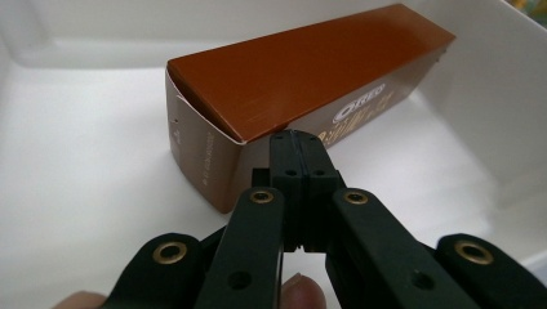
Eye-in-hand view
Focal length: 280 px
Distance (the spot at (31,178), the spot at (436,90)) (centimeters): 26
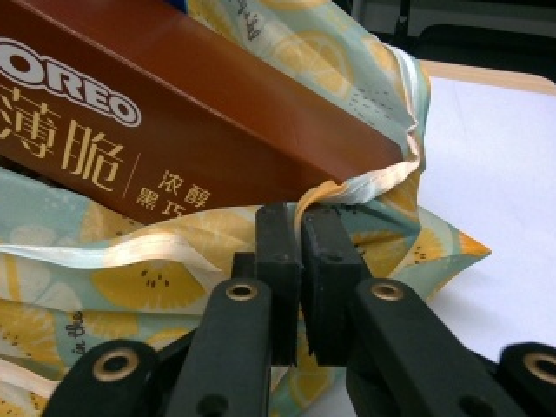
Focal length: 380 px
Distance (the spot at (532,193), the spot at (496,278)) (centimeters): 9
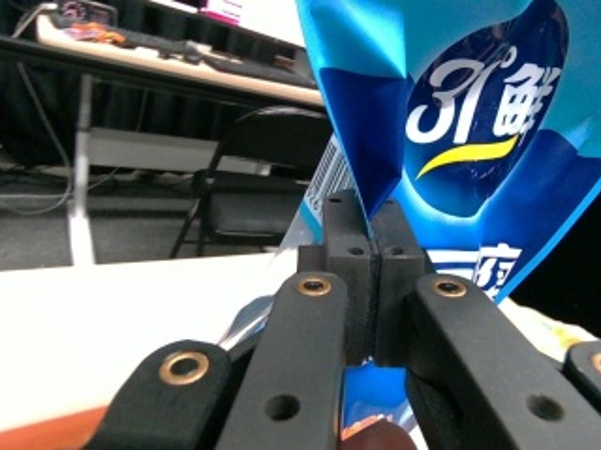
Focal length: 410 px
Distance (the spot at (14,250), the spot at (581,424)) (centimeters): 174
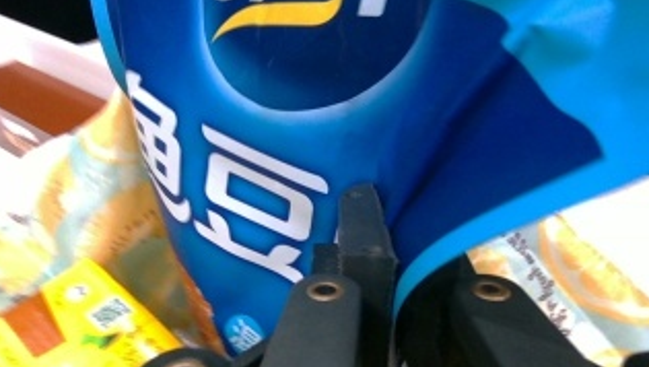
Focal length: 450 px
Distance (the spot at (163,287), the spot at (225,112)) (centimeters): 9
